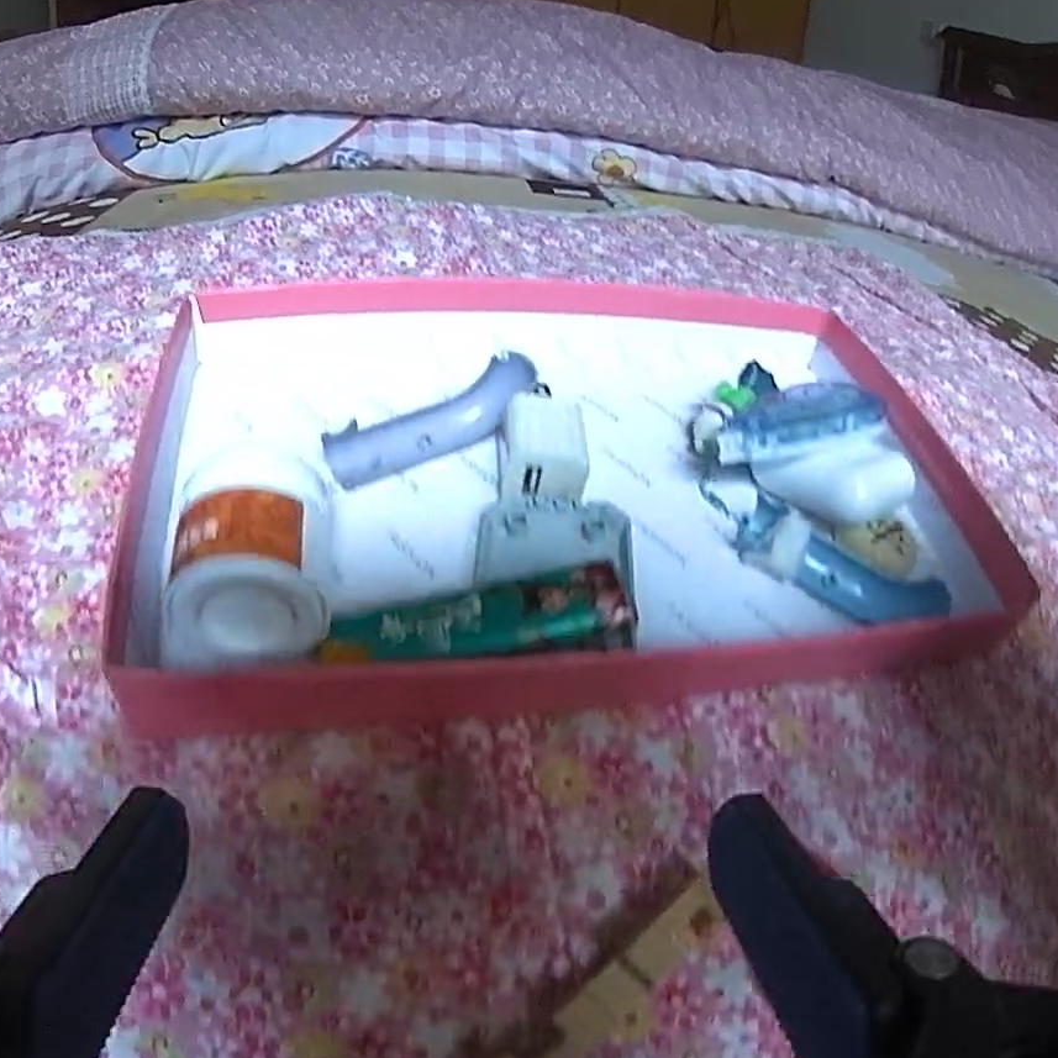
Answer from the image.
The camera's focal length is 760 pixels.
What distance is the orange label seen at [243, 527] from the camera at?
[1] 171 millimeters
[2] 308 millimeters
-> 1
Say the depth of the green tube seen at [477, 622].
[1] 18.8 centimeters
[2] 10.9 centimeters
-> 1
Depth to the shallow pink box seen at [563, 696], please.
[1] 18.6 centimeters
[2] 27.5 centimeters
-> 1
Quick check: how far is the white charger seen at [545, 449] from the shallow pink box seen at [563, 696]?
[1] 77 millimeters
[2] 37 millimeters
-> 1
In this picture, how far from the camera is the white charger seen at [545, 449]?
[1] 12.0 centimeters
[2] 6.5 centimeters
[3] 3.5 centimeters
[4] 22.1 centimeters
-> 4
